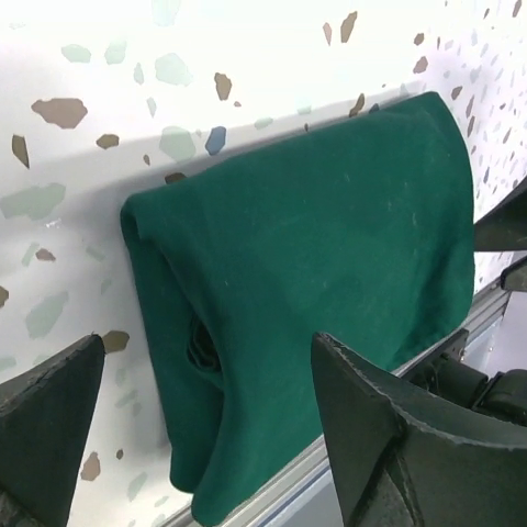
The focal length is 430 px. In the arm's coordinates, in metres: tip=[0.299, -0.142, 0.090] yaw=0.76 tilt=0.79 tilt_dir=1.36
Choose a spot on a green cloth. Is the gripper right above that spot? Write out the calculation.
Green cloth: at (332, 230)
Going straight down, the gripper lands at: (106, 264)
Offset right in the image ≈ 0.104 m
Offset up in the image ≈ 0.009 m
Image right, in the arm's axes = (cos(yaw), sin(yaw)) = (cos(0.76), sin(0.76)) = (0.725, 0.689)
Image up, in the arm's axes = (-sin(yaw), cos(yaw)) = (-0.689, 0.725)
Move = offset right * image right + offset up * image up = 0.104 * (0.725, 0.689) + 0.009 * (-0.689, 0.725) = (0.069, 0.078) m
Goal = tip + move = (0.299, -0.142) + (0.069, 0.078) = (0.368, -0.064) m
Length of the move = sqrt(0.069^2 + 0.078^2) = 0.104 m
Lined up (within 0.02 m)? 0.104 >= 0.02, so no
